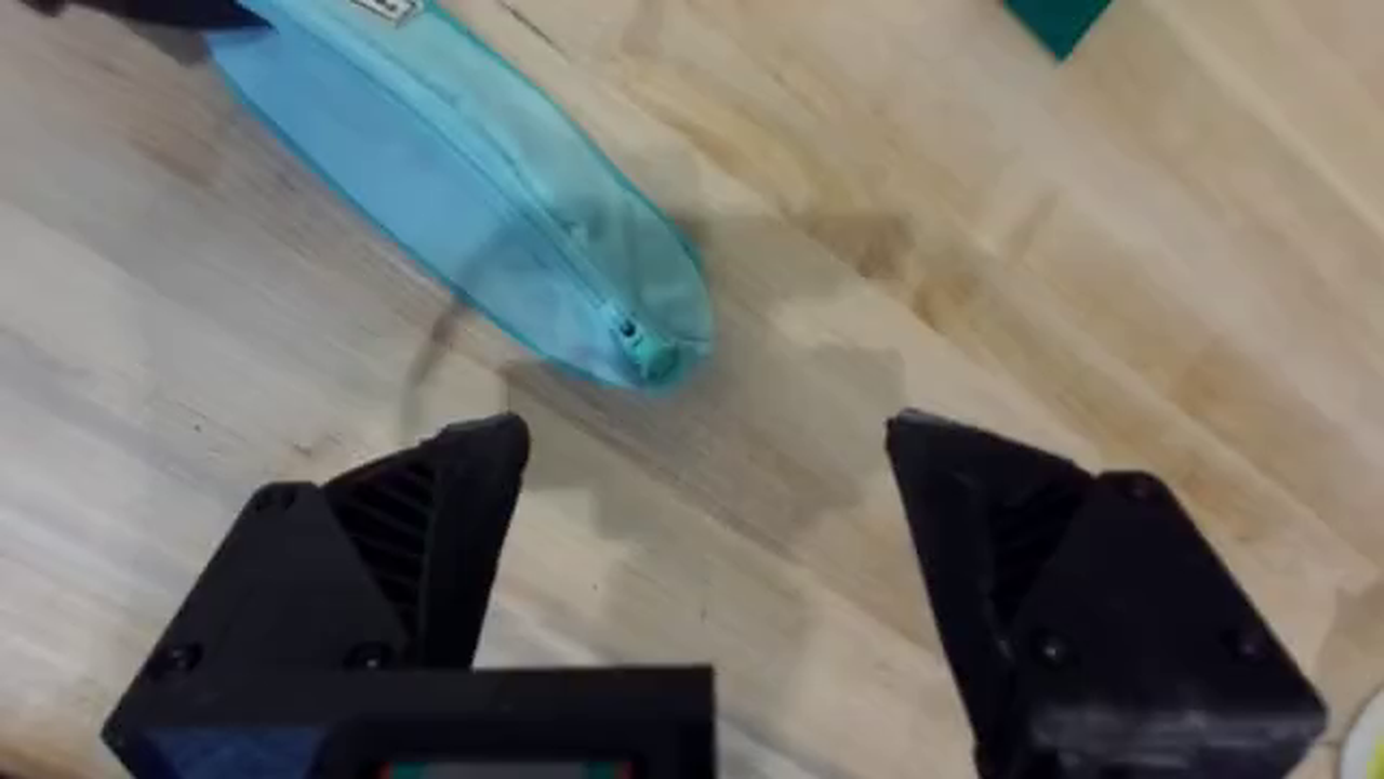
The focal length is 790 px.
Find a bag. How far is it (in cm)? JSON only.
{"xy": [433, 176], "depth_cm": 27.3}
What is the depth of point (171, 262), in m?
0.331
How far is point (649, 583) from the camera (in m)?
0.389
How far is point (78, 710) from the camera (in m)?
0.356
